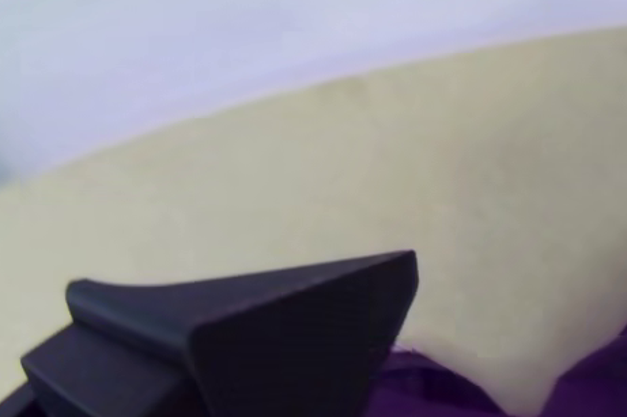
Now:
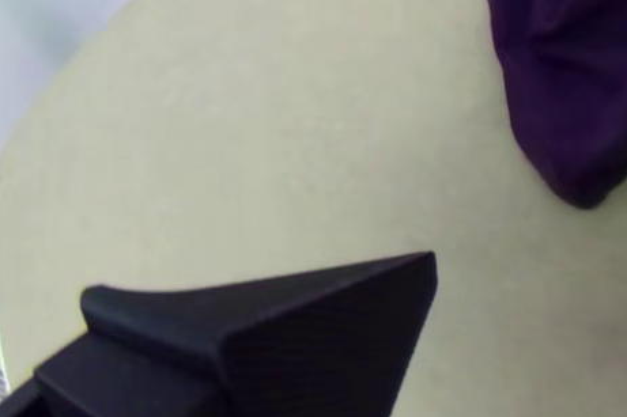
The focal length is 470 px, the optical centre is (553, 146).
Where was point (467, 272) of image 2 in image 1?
out of view
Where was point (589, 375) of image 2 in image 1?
out of view
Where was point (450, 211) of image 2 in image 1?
out of view
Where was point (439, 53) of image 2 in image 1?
out of view
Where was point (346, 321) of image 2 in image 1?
on the gripper
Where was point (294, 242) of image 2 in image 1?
out of view
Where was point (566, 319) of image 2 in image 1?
out of view
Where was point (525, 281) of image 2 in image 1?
out of view
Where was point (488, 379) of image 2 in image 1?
out of view
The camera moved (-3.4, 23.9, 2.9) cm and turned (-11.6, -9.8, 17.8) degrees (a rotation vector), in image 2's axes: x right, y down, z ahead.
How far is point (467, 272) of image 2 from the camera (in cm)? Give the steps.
Same point in image 1: out of view, so can't triangulate
Estimated depth ≈ 17.4 cm
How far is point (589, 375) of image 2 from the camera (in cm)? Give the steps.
Same point in image 1: out of view, so can't triangulate
Estimated depth ≈ 15.6 cm
